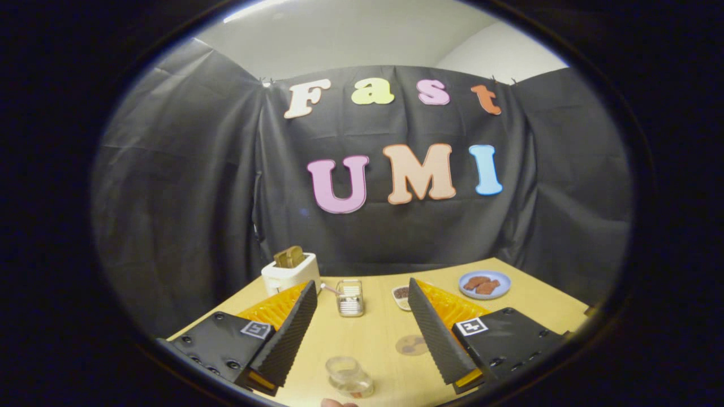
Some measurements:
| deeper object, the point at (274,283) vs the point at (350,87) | The point at (350,87). |
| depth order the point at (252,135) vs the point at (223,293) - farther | The point at (252,135). |
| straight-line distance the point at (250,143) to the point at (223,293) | 911mm. |
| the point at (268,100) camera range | 818mm. |
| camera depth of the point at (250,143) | 805mm. |
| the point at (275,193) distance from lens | 834mm. |
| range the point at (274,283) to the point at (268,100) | 1129mm. |
